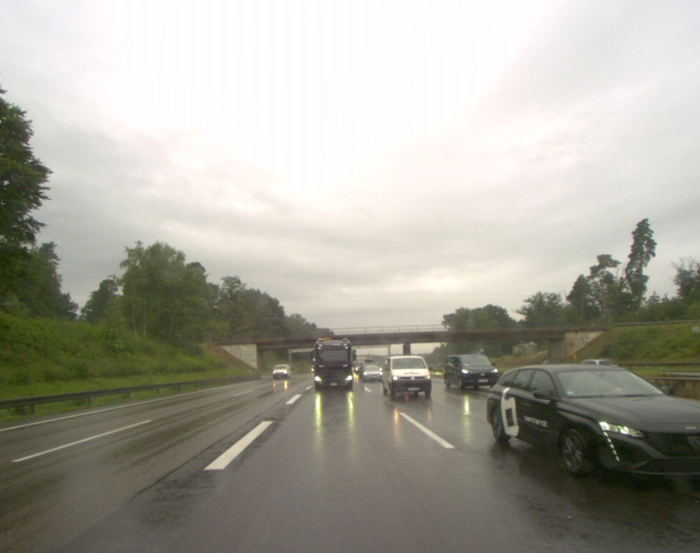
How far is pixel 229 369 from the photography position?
5460cm

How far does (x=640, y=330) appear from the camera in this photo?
60718 mm

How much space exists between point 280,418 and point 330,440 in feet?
15.9

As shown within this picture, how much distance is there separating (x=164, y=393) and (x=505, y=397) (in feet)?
81.4

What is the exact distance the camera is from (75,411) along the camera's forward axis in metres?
17.9

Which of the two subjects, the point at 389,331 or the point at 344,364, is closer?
the point at 344,364

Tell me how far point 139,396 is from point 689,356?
174 ft

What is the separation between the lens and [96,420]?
14.6 m

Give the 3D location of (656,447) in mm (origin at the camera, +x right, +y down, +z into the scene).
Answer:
(3658, 2049, 5296)

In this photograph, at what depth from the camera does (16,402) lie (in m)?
15.0

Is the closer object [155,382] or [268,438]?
[268,438]

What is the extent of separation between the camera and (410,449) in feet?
27.0

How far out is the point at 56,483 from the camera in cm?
629

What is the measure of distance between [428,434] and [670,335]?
2311 inches

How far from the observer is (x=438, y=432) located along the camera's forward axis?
33.4 ft

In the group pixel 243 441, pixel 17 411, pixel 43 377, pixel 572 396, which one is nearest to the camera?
pixel 572 396

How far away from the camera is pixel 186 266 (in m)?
54.2

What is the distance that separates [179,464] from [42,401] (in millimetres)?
12660

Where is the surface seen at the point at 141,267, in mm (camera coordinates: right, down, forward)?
(-21807, -794, 47591)

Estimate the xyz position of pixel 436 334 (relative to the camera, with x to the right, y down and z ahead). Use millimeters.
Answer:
(13612, 9390, 72444)

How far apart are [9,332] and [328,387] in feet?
64.4

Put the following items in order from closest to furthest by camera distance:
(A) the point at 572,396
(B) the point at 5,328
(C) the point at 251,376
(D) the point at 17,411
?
(A) the point at 572,396, (D) the point at 17,411, (B) the point at 5,328, (C) the point at 251,376
